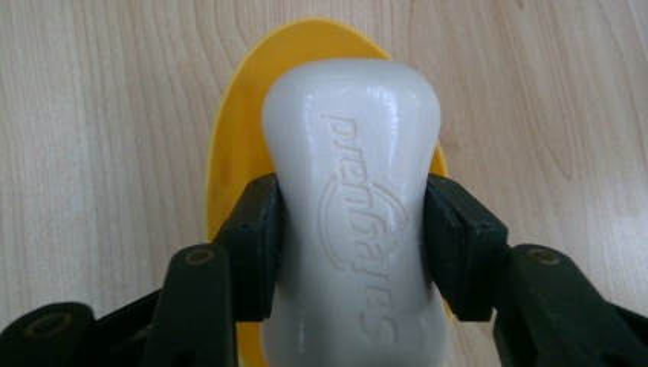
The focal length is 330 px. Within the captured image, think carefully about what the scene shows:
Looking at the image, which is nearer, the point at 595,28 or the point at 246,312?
the point at 246,312

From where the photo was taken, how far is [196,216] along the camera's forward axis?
0.149 meters

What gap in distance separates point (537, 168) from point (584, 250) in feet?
0.159

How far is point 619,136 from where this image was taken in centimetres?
18.6

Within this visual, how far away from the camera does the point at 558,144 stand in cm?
18.1

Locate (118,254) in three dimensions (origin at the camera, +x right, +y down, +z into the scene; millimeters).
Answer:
(-89, 31, 143)

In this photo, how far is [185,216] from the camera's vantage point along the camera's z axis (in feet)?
0.488

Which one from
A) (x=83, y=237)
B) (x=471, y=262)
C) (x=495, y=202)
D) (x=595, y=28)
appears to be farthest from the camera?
(x=595, y=28)

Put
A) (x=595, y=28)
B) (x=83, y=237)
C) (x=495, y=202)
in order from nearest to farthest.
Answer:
1. (x=83, y=237)
2. (x=495, y=202)
3. (x=595, y=28)

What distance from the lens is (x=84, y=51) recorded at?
15.4 cm

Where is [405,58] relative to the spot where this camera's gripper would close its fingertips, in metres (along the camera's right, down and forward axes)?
(0.036, -0.073, 0.066)

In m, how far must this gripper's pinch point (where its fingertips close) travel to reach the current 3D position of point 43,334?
0.082

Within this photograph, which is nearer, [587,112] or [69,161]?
[69,161]

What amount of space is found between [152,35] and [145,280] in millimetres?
114

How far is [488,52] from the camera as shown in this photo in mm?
185

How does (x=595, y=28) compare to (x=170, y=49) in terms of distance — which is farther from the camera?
(x=595, y=28)

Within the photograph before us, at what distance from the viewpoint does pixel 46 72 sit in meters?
0.150

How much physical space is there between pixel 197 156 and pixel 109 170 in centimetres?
3.9

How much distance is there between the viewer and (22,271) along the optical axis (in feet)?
0.451

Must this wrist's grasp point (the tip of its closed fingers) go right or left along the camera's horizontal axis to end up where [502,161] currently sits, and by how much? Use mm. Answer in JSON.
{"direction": "right", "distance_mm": 86}

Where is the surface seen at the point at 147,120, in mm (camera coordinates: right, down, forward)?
(-81, -29, 153)

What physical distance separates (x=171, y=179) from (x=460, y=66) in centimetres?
16.0

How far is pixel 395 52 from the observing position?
0.585 feet

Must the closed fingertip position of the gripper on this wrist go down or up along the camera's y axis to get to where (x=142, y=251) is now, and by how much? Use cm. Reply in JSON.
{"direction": "down", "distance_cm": 2.3}

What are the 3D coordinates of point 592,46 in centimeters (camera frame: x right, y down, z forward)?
(15.8, -8.0, 19.4)

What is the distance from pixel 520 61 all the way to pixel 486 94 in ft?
0.101
